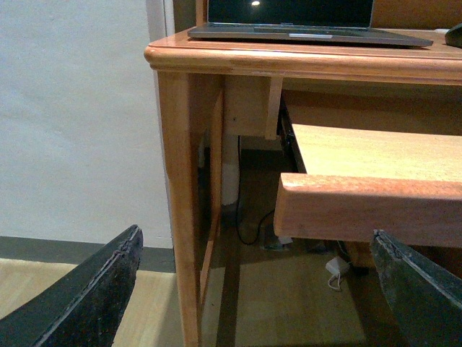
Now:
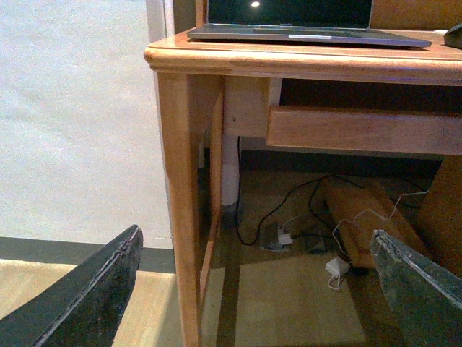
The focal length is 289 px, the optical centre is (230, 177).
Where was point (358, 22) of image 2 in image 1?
[359, 21]
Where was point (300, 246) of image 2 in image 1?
[300, 246]
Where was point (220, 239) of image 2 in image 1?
[220, 239]
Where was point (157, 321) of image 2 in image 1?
[156, 320]
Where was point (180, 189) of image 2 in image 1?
[180, 188]
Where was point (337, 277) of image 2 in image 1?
[337, 277]
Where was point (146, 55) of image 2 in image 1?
[146, 54]
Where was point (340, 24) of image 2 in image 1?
[341, 23]
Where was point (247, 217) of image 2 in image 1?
[247, 217]
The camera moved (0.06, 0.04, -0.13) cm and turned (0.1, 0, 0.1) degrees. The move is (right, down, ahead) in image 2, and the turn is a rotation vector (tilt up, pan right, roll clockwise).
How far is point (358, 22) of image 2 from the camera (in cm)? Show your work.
In image 1: (359, 21)
Lens distortion: small
Without the rotation = (359, 21) rotated by (-0.1, 0, -0.1) degrees = (359, 21)
Shift in x = 359 - 358 = 1 px, too small to triangulate
Depth by eye ~ 52.7 cm
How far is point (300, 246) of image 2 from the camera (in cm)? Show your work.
In image 1: (300, 246)
Lens distortion: small
Without the rotation = (300, 246) rotated by (-0.1, 0, -0.1) degrees = (300, 246)
Shift in x = 300 - 300 = 0 px, too small to triangulate
Depth by eye ~ 106.4 cm
